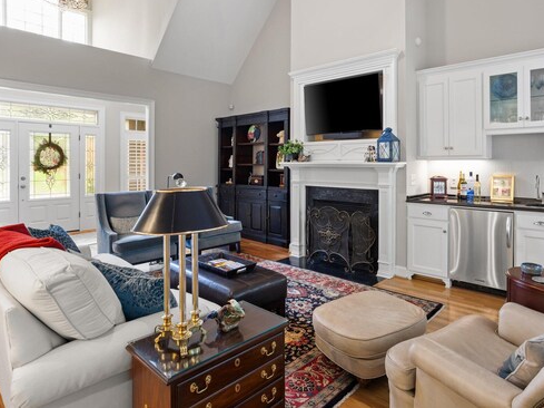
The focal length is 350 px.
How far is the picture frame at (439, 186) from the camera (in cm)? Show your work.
Opposite edges: (438, 176), (438, 198)
Real size ≈ 28.2 cm
Size in the image = 198 - 176 = 22 px
Distance from the camera = focal length * real size / size in the image = 350 * 28.2 / 22 = 448.6 cm
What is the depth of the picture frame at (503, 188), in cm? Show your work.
Opposite edges: (502, 173), (502, 202)
Real size ≈ 33.1 cm
Size in the image = 202 - 173 = 29 px
Distance from the camera = focal length * real size / size in the image = 350 * 33.1 / 29 = 399.5 cm
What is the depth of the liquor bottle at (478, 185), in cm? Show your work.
Opposite edges: (477, 174), (477, 200)
Real size ≈ 32.0 cm
Size in the image = 200 - 174 = 26 px
Distance from the camera = focal length * real size / size in the image = 350 * 32.0 / 26 = 430.8 cm
